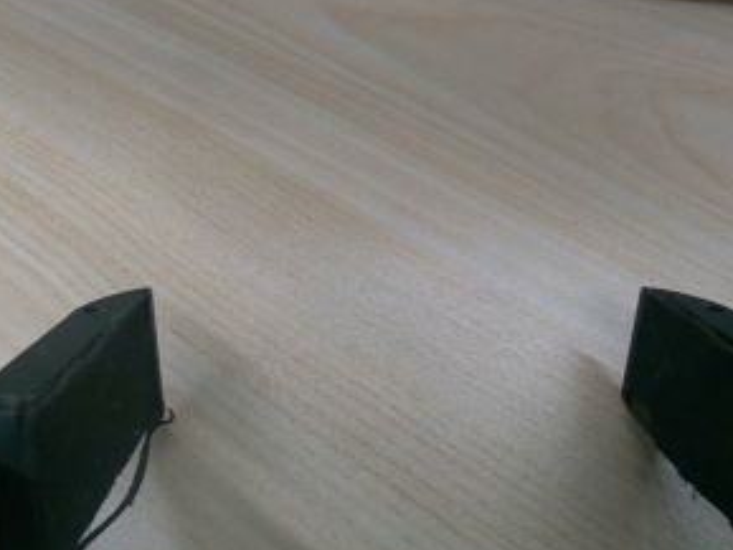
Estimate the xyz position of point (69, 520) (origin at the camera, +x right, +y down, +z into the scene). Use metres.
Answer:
(-0.034, 0.028, 0.061)

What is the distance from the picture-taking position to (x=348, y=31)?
15.3 cm

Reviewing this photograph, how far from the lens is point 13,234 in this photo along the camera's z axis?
0.121 meters

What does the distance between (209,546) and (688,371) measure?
7.8cm

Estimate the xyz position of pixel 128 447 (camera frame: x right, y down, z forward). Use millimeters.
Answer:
(-33, 24, 75)

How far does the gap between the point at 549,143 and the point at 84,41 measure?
0.426 ft

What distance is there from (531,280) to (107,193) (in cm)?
9.7

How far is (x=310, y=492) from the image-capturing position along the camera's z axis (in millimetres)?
95

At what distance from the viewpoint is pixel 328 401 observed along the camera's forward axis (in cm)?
10.3

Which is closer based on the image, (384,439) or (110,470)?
(110,470)

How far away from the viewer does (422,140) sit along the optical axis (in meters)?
0.134

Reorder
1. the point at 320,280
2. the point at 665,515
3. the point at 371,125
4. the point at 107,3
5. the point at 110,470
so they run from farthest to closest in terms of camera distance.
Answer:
the point at 107,3
the point at 371,125
the point at 320,280
the point at 665,515
the point at 110,470

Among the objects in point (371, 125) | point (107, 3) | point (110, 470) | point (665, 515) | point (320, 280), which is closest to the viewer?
point (110, 470)

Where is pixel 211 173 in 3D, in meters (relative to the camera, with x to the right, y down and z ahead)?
(-0.037, -0.024, 0.129)

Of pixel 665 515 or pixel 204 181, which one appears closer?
pixel 665 515

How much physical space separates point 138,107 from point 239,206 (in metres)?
0.044

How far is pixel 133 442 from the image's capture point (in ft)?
0.250

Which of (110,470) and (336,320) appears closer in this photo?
(110,470)

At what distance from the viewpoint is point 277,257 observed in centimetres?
11.8

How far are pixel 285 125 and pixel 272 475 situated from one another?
8.3 centimetres

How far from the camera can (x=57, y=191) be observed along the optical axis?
12.7 cm

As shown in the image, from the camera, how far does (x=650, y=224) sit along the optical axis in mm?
121

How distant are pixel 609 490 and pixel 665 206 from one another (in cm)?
6.4
